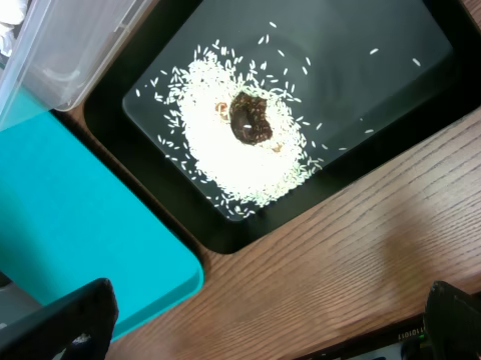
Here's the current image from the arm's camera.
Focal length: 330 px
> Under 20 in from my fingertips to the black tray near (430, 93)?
Yes.
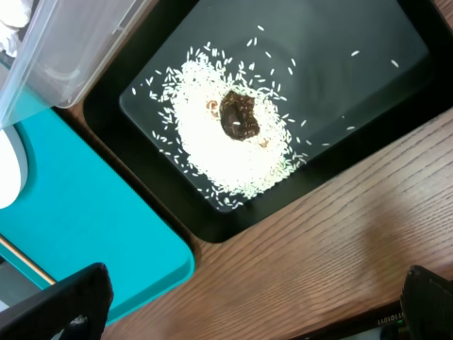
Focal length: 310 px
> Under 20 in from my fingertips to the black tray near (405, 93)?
Yes.
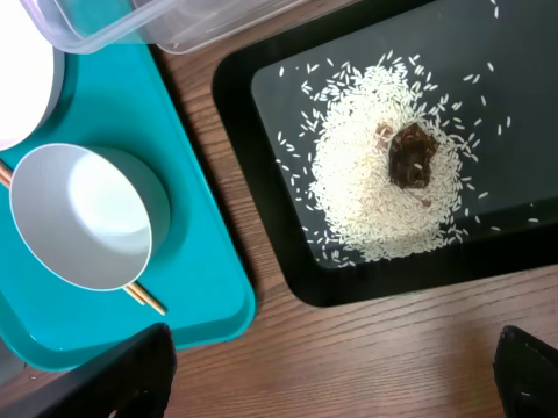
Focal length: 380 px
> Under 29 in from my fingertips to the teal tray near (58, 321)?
Yes.
